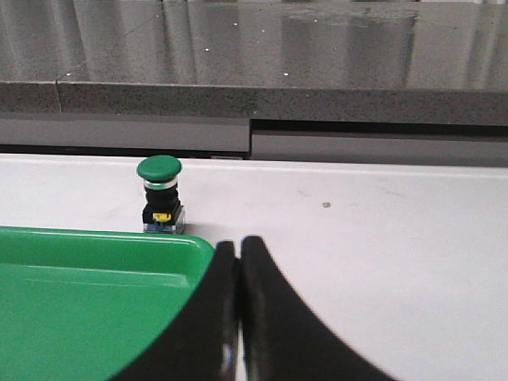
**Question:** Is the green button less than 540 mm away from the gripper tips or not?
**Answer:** Yes

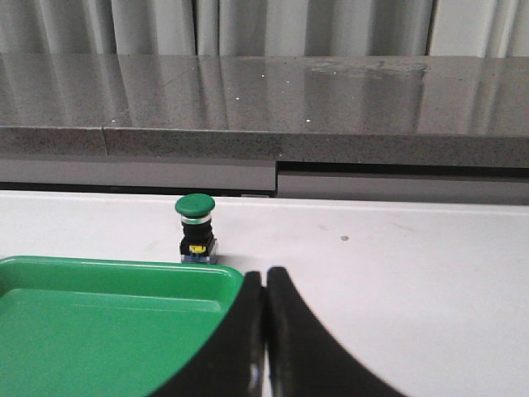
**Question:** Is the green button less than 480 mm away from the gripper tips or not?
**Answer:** Yes

